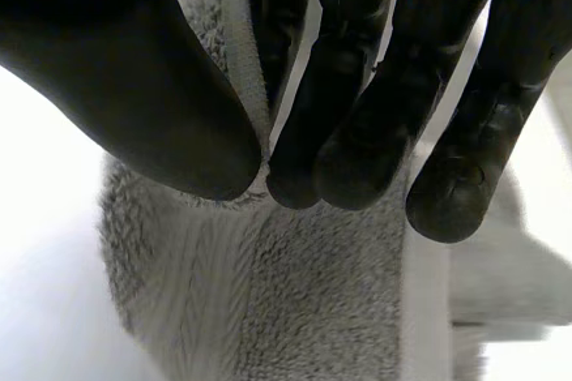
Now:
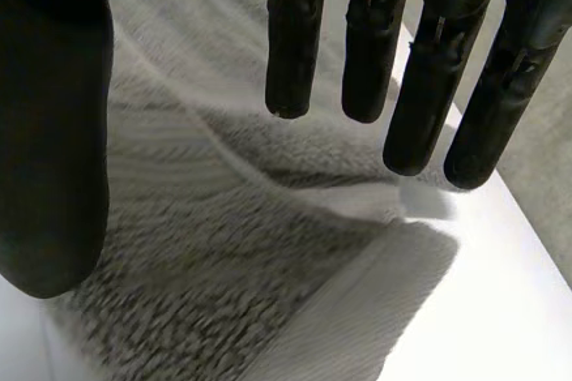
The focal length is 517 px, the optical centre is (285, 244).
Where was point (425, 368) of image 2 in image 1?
out of view
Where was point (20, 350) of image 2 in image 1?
out of view
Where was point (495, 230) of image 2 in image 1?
out of view
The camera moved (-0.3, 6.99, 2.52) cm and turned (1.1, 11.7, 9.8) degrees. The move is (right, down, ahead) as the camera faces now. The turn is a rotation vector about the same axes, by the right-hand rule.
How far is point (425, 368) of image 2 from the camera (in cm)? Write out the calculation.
Same point in image 1: out of view, so can't triangulate
Depth ≈ 36.0 cm
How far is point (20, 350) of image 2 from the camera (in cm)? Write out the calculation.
Same point in image 1: out of view, so can't triangulate
Depth ≈ 23.3 cm
